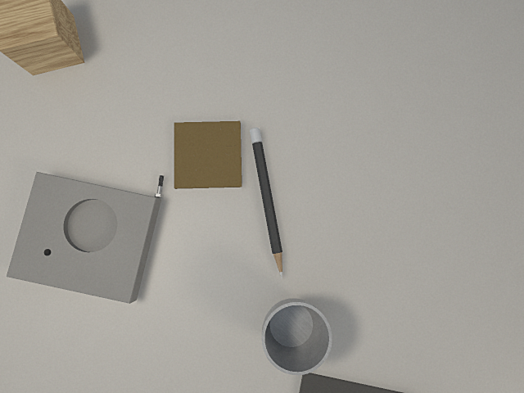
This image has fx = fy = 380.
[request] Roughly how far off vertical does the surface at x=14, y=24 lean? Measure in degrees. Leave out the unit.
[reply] 90
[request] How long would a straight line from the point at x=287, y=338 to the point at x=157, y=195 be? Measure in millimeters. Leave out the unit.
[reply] 154
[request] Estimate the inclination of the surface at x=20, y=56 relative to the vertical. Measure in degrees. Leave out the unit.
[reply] 0
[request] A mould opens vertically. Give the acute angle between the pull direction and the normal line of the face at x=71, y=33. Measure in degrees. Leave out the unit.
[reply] 90
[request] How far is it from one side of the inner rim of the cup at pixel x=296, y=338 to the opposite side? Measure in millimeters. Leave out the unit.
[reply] 44
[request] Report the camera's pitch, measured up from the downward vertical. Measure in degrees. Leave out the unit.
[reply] 6
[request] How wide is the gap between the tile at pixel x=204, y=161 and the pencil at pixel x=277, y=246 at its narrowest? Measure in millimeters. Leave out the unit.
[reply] 8
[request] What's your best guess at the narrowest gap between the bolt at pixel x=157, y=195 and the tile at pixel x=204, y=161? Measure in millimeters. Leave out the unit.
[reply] 8
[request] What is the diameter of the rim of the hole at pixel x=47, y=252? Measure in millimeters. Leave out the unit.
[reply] 6
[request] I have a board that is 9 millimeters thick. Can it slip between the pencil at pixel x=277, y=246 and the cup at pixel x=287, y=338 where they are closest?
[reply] yes
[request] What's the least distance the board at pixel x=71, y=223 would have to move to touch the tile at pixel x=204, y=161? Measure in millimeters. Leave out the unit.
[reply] 14
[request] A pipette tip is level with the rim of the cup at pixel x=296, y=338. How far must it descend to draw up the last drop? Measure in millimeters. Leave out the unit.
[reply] 40
